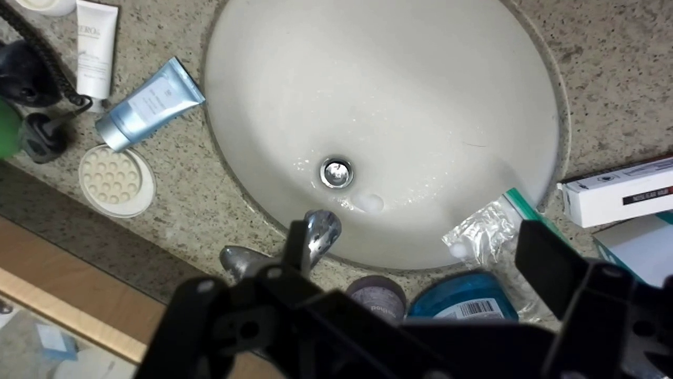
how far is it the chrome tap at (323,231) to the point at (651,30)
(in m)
Roughly 0.378 metres
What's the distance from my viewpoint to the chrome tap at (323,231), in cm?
Roughly 39.7 centimetres
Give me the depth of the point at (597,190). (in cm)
Roughly 39.0 centimetres
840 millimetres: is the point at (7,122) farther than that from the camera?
No
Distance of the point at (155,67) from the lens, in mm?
Roughly 422 millimetres
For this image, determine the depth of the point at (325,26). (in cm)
Roughly 40.6 centimetres
